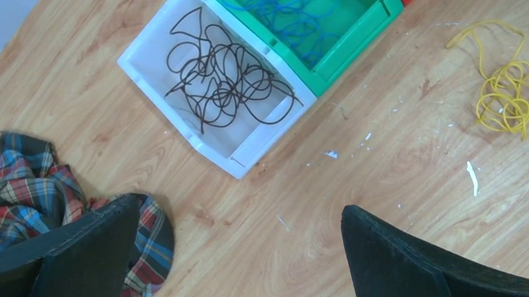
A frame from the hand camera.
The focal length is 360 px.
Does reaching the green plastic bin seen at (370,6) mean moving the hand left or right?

right

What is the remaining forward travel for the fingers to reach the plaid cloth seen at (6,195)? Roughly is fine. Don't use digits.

seven inches

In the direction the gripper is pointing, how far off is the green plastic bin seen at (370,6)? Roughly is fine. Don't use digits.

eleven inches

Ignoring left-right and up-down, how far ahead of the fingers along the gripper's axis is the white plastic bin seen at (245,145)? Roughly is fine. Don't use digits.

seven inches

